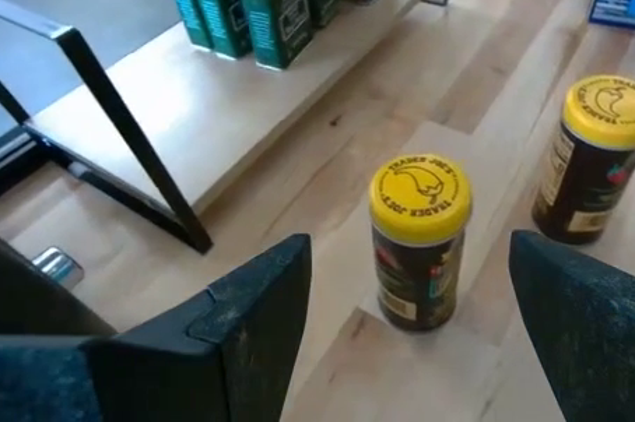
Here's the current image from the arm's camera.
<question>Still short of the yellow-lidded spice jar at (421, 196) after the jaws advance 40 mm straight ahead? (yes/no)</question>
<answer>Yes</answer>
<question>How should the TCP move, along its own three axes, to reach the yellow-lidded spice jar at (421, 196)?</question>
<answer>16 mm to the right / 24 mm down / 93 mm forward</answer>
